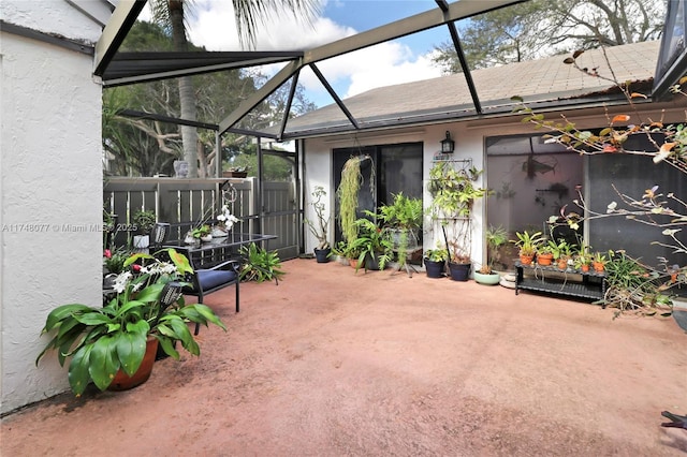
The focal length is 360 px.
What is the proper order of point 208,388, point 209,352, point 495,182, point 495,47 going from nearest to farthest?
point 208,388
point 209,352
point 495,182
point 495,47

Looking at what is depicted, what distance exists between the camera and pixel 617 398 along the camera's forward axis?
84.6 inches

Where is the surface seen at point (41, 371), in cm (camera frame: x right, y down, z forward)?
(-174, 82, 208)

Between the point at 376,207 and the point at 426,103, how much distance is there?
1844mm

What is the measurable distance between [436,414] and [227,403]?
1190 mm

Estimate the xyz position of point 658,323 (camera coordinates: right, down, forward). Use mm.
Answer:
(2983, 899, 3428)

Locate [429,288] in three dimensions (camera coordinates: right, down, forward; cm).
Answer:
(114, 78, 477)

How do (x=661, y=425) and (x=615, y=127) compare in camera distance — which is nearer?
(x=661, y=425)

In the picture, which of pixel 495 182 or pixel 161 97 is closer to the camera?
pixel 495 182

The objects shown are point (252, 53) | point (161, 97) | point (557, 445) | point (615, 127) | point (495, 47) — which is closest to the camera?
point (557, 445)

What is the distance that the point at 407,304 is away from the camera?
4055mm

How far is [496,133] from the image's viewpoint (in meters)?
4.94

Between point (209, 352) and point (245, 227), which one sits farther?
point (245, 227)

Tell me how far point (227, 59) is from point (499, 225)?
3990 mm

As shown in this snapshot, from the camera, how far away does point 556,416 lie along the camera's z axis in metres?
1.98

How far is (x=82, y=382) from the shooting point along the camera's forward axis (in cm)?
192

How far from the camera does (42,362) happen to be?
2.08 metres

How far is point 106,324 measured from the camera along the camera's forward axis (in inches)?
82.4

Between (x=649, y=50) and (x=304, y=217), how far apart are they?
567 centimetres

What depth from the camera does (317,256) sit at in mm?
6457

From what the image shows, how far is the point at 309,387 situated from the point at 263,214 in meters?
4.15

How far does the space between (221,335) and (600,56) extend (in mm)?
6323

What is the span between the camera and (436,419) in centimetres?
196
